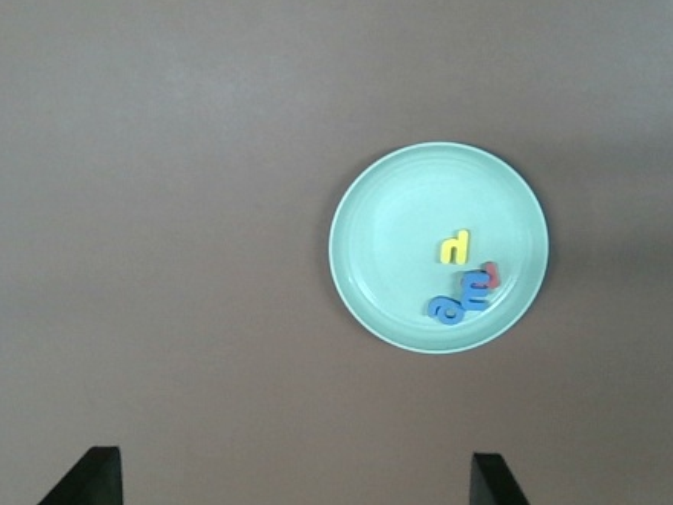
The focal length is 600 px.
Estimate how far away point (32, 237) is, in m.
0.61
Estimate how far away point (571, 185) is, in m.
0.55
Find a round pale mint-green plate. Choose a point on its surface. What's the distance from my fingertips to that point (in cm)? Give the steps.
Where the fingertips would meet: at (297, 481), depth: about 16.4 cm
Round pale mint-green plate: at (424, 193), depth: about 55.9 cm
Ahead = object depth - fingertip depth = 55.9 - 16.4 = 39.5 cm
Right of the fingertips: about 9.4 cm
Down from the fingertips: about -12.2 cm
Distance = sqrt(ahead^2 + right^2 + down^2) = sqrt(39.5^2 + 9.4^2 + (-12.2)^2) = 42.4 cm
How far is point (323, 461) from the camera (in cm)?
63.6
